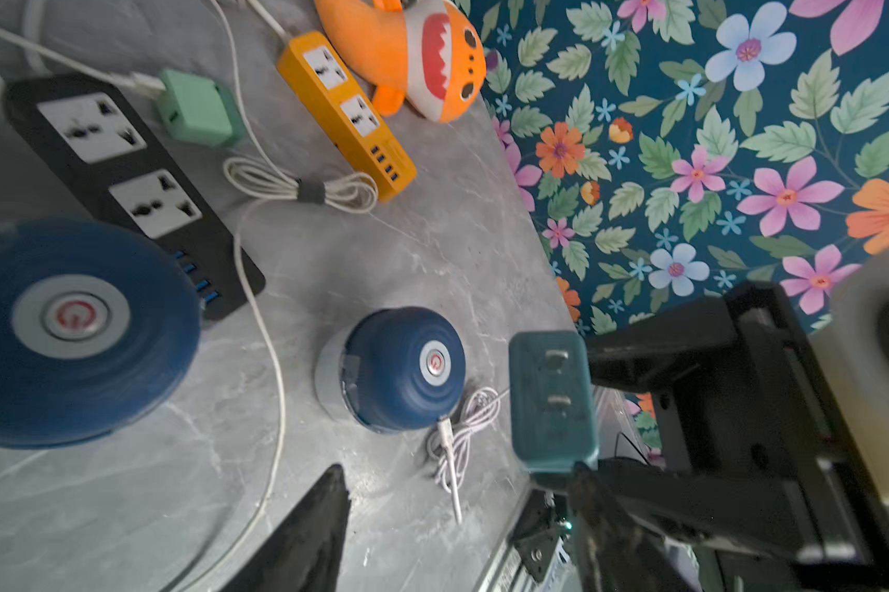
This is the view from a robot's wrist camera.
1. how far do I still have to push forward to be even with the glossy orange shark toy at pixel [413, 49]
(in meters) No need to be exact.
Around 0.39 meters.
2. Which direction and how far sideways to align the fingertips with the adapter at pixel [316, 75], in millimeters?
140 millimeters left.
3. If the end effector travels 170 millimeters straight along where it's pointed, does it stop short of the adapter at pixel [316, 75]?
Yes.
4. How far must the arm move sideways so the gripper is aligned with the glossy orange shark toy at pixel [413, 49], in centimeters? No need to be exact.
6 centimeters left.
